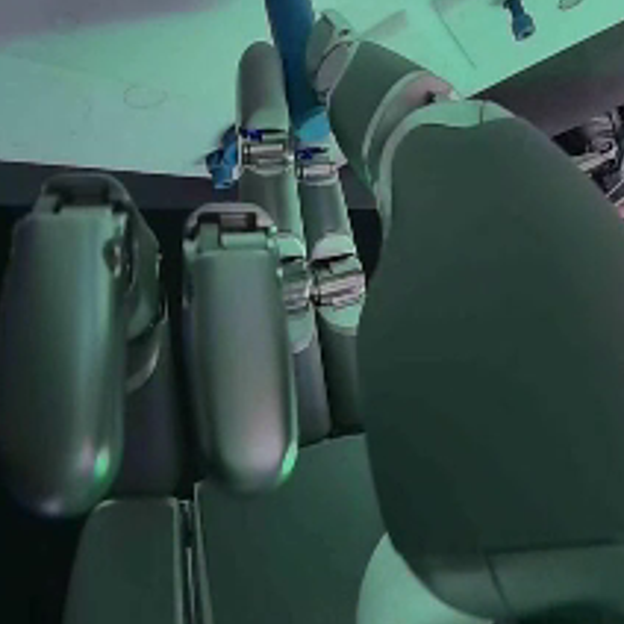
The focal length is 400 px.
**Question:** What depth would a depth sensor at the camera report for pixel x=128, y=42?
Options: 2.9 inches | 5.9 inches | 12.0 inches | 24.4 inches
**Answer:** 5.9 inches

**Question:** Which object has the greater depth, pixel x=60, y=142 or pixel x=210, y=42?
Options: pixel x=210, y=42 | pixel x=60, y=142
**Answer:** pixel x=60, y=142

**Question:** Estimate the distance from the camera to pixel x=116, y=113.
Options: 4.5 inches | 7.8 inches
**Answer:** 7.8 inches

**Question:** For pixel x=345, y=4 and pixel x=513, y=54, whose distance to the camera is larger?
Options: pixel x=345, y=4 | pixel x=513, y=54
**Answer:** pixel x=513, y=54

**Question:** Is pixel x=228, y=69 less than 5 inches away from where the picture was taken?
Options: Yes | No
**Answer:** No

**Question:** Report the point-to-point distance between pixel x=345, y=4 and pixel x=210, y=42.
Options: 1.4 inches | 5.0 inches | 2.6 inches | 0.7 inches
**Answer:** 2.6 inches

